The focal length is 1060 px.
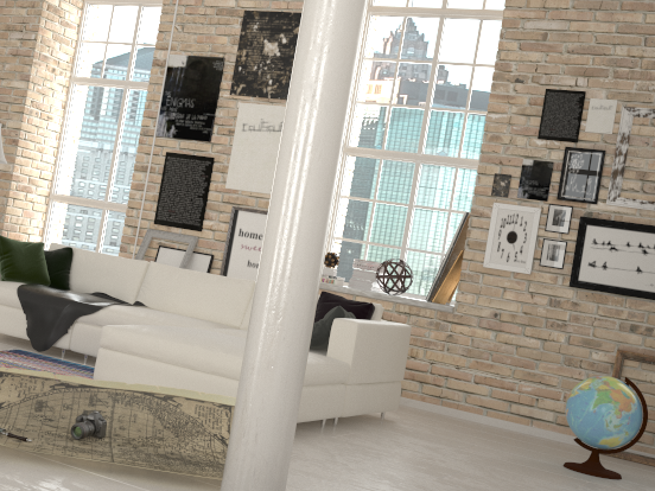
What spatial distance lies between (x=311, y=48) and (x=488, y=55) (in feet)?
18.7

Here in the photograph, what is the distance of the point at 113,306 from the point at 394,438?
219cm

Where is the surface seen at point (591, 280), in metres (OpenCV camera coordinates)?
(1.94, 0.25, 8.20)

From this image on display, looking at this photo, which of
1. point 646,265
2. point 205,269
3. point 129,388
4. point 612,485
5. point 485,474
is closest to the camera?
point 129,388

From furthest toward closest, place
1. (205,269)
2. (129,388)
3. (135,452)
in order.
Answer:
(205,269), (129,388), (135,452)

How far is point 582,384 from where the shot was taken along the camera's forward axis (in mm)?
6836

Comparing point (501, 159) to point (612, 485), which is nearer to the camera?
point (612, 485)

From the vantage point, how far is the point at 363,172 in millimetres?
9706

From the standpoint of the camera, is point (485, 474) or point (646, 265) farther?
point (646, 265)

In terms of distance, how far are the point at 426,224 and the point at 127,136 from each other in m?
3.30

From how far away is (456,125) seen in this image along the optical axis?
371 inches

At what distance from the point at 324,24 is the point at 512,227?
479 centimetres

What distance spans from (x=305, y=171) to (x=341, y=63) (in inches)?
16.6

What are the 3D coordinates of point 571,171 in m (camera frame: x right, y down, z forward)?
(1.82, -0.57, 8.31)

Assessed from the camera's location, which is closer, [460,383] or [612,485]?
[612,485]

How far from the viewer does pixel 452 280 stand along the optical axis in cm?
875

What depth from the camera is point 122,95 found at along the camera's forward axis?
1078 centimetres

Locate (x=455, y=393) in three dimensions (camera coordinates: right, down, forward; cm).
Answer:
(98, 115, 851)

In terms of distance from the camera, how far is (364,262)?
9.22m

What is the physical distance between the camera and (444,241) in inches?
369

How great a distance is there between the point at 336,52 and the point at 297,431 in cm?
291

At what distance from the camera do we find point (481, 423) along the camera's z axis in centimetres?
834

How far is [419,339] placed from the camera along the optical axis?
8.66 metres
